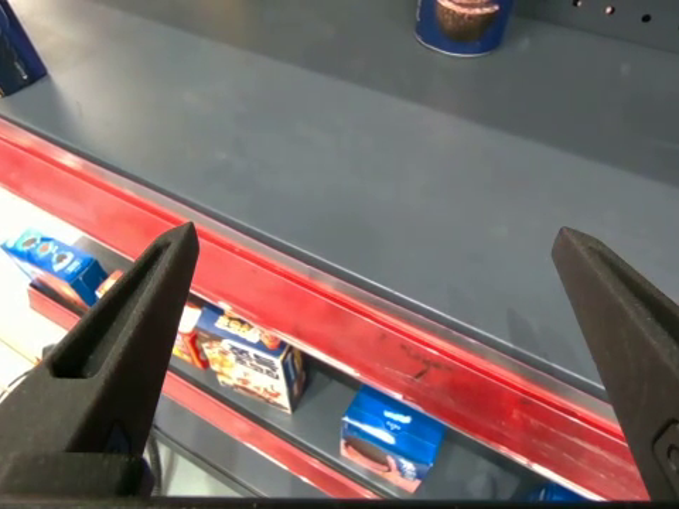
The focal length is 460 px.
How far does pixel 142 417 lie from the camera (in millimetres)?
88

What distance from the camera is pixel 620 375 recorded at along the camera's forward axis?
9.4cm

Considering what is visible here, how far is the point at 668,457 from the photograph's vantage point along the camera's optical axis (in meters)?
0.080

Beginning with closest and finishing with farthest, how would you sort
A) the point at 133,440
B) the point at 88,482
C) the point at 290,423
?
the point at 88,482 < the point at 133,440 < the point at 290,423

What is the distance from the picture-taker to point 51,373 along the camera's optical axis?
0.075m

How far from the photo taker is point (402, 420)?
1.157 ft

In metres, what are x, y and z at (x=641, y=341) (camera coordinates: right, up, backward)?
(0.057, -0.017, -0.086)

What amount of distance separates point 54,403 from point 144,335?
0.021 m

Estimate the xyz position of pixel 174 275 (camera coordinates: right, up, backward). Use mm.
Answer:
(-37, -5, -106)

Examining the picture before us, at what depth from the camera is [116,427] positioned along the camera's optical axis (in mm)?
78

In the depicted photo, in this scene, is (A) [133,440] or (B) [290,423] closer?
(A) [133,440]

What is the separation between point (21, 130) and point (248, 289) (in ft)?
0.548

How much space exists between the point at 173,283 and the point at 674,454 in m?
0.103

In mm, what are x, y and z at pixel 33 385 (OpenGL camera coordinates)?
(-48, -21, -73)

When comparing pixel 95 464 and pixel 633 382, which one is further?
pixel 633 382

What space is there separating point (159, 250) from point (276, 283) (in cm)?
11.9

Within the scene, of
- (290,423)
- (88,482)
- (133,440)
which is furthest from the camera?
(290,423)

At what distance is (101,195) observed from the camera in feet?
0.840

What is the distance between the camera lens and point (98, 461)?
0.203 feet

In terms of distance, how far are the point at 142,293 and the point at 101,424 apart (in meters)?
0.029

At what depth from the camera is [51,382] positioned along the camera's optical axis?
2.90 inches
